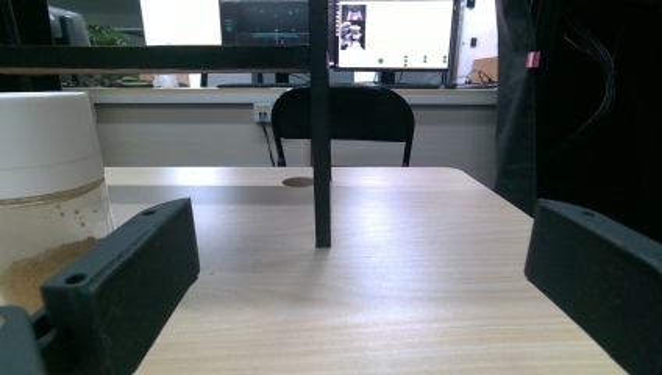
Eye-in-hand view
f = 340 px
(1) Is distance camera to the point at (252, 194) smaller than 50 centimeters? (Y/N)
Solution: Y.
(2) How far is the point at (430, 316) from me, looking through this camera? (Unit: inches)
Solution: 4.0 inches from the camera.
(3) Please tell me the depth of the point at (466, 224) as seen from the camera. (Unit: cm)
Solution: I'd estimate 16.9 centimeters.
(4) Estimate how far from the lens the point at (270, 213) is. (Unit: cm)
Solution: 18.3 centimeters, roughly.
